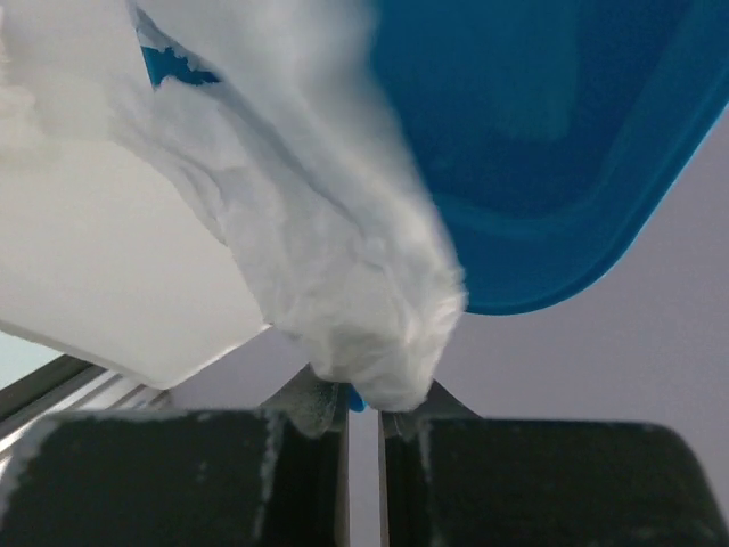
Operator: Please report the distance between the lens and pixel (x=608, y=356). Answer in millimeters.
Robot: Around 333 millimeters.
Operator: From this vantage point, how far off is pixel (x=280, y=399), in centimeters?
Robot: Around 8.4 centimeters.
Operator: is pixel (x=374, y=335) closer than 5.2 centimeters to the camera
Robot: No.
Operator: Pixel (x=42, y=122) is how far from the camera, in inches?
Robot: Around 12.6 inches.
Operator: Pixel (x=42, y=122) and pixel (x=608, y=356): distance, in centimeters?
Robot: Around 44.6 centimeters.
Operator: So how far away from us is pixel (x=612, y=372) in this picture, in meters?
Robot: Around 0.336 meters.
